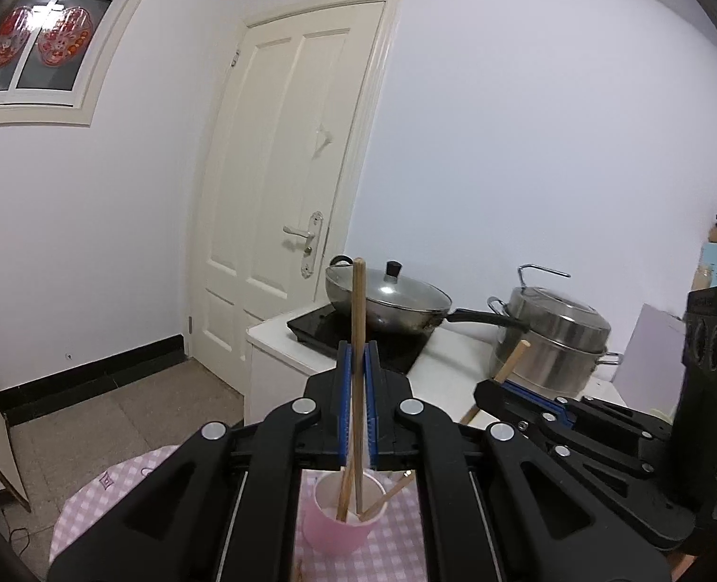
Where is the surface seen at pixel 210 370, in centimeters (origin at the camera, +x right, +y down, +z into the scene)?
(-87.3, 48.1, 153.2)

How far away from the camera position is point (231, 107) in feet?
3.785

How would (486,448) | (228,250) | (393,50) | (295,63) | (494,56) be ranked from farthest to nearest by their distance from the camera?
(228,250) > (295,63) > (393,50) > (494,56) > (486,448)

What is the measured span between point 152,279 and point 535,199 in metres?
1.766

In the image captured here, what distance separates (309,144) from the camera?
1.011 metres

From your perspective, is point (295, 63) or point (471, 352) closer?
point (471, 352)

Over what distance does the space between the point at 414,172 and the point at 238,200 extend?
806 millimetres

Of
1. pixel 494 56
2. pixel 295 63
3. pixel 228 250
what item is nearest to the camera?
pixel 494 56

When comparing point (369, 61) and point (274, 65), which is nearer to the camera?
point (369, 61)

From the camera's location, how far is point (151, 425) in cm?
98.4

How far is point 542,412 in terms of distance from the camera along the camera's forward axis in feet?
0.371

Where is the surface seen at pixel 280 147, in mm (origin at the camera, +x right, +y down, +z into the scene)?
(-320, -587, 1071)

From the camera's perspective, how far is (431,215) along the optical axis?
2.890 ft

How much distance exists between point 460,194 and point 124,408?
1702 millimetres

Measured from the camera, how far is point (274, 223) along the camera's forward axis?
1.141 meters

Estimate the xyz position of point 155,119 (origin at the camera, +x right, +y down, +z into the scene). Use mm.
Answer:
(-991, -820, 980)

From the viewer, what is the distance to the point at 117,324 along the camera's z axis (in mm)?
1159

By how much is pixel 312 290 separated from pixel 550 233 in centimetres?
86.2

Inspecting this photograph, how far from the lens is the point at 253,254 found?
1.222 meters

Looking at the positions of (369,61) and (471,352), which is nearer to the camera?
(471,352)

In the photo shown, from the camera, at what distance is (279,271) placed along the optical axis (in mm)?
1173

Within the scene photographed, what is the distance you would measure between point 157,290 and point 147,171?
0.657 metres

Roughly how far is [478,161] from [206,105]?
1.406 metres
